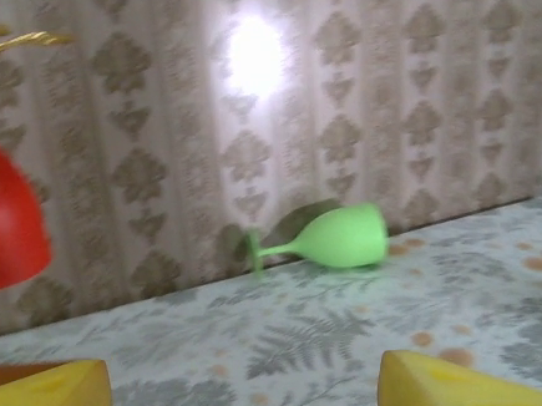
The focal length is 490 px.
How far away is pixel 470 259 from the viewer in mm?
669

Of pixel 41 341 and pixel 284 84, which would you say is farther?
pixel 284 84

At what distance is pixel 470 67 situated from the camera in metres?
0.754

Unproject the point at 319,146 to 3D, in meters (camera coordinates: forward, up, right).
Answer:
(0.685, 0.079, 0.067)

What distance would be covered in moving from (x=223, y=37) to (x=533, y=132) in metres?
0.567

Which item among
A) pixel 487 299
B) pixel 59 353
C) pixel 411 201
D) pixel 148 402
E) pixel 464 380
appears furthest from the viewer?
pixel 411 201

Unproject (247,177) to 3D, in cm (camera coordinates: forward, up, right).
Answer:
(65.2, 3.4, -3.3)

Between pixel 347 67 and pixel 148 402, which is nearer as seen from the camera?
pixel 148 402

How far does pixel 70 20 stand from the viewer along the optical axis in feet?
1.686

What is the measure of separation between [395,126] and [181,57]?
0.333 meters

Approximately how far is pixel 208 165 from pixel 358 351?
0.291m

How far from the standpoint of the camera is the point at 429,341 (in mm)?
506

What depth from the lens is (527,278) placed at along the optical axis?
24.14 inches

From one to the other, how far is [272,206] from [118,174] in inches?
8.43

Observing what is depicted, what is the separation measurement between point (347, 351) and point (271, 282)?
172 millimetres

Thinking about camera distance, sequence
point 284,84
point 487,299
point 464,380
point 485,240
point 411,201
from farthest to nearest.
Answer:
point 411,201, point 485,240, point 284,84, point 487,299, point 464,380

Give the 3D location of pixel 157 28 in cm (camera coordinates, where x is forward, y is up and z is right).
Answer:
(55.4, 20.4, -13.2)

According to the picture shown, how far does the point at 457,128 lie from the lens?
0.776 metres

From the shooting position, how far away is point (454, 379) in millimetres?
79

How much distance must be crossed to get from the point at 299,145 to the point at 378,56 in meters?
0.166

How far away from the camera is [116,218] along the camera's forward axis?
1.949 ft

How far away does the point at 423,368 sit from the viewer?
0.084 meters

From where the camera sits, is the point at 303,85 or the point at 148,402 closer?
the point at 148,402
